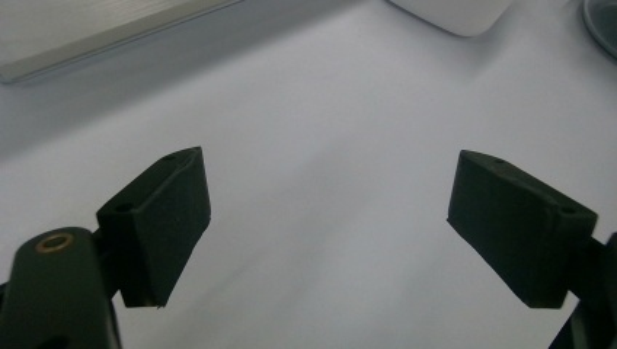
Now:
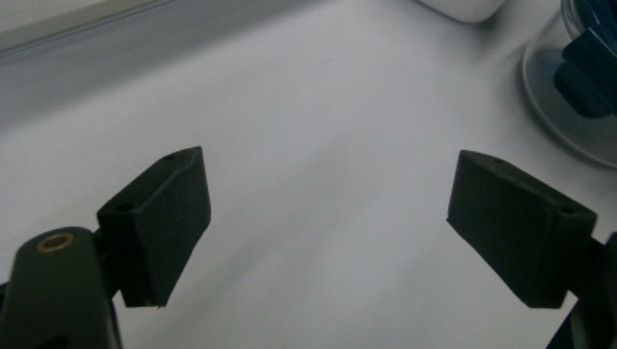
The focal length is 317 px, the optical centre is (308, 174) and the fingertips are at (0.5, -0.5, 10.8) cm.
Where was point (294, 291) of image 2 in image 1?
[297, 296]
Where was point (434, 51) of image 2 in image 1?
[433, 64]
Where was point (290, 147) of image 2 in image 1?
[293, 153]
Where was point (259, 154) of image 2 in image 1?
[262, 159]
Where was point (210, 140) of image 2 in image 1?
[214, 145]
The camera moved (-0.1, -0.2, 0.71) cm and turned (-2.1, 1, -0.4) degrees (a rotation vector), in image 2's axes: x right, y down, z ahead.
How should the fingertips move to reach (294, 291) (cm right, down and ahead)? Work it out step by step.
In image 1: (297, 296)
Lens distortion: small
Corrected for the turn = (297, 296) rotated by (2.1, -1, 0.4) degrees = (291, 283)
Shift in y = 283 − 291 = -8 px, too small to triangulate
Depth by eye ≈ 14.8 cm
Right of the camera = (x − centre x) × depth / focal length = (294 − 308) × 14.8 / 317 = -0.7 cm
Down from the camera = (y − centre y) × depth / focal length = (291 − 174) × 14.8 / 317 = 5.5 cm
From the fingertips = (right, down, depth) − fingertips = (-0.7, 5.5, 14.8) − (0.5, -0.5, 10.8) = (-1.2, 6.0, 4.0) cm
Between the fingers? no
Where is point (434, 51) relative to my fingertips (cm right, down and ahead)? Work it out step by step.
In image 1: (433, 64)
Lens distortion: small
Corrected for the turn = (433, 64) rotated by (2.1, -1, 0.4) degrees = (429, 52)
Shift in x = 429 − 434 = -5 px, too small to triangulate
Depth by eye ≈ 24.0 cm
Right of the camera = (x − centre x) × depth / focal length = (434 − 308) × 24.0 / 317 = 9.5 cm
Down from the camera = (y − centre y) × depth / focal length = (51 − 174) × 24.0 / 317 = -9.3 cm
From the fingertips = (right, down, depth) − fingertips = (9.5, -9.3, 24.0) − (0.5, -0.5, 10.8) = (9.0, -8.8, 13.2) cm
Between the fingers? no
